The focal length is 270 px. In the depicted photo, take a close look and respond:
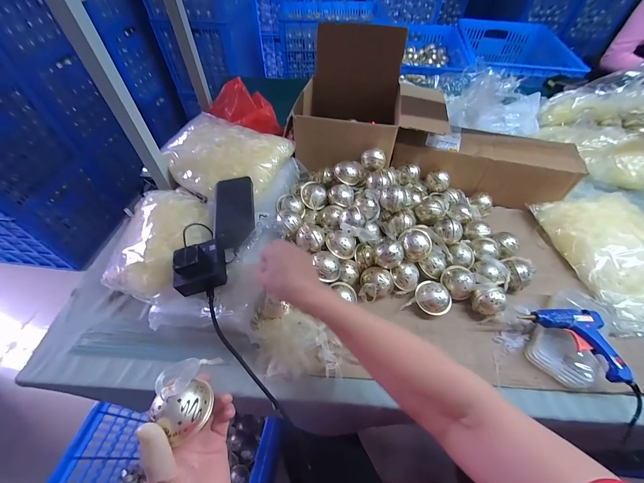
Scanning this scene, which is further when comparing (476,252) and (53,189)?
(53,189)

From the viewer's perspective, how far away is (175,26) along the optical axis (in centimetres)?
67.4

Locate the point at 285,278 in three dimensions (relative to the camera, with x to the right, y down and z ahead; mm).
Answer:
(-48, 49, 359)

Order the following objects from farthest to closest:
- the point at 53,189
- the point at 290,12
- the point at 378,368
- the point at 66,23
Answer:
the point at 290,12 > the point at 53,189 > the point at 66,23 > the point at 378,368

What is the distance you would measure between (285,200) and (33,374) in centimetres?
49.7

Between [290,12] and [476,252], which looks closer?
[476,252]

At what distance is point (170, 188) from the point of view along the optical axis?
2.095 feet

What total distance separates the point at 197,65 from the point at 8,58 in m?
1.114

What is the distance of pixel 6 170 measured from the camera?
120.1 centimetres

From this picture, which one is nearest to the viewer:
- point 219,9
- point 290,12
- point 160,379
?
point 160,379

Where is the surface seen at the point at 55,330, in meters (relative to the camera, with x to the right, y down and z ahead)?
(-0.480, 0.160, 0.491)

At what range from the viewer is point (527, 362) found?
45.9 cm

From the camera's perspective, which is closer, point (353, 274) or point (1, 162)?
point (353, 274)

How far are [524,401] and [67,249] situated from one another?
202.7cm

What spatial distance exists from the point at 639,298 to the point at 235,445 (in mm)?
1079

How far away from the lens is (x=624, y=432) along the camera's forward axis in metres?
0.419

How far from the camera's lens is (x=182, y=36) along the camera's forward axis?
69.4 centimetres

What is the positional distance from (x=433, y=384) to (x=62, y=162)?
196.4 centimetres

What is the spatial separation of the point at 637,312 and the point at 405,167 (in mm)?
514

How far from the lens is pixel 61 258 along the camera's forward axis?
1.460 m

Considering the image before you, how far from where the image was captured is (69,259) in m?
1.497

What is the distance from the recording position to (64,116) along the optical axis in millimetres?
1421

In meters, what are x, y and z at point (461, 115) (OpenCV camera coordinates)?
(0.364, -0.328, 0.711)
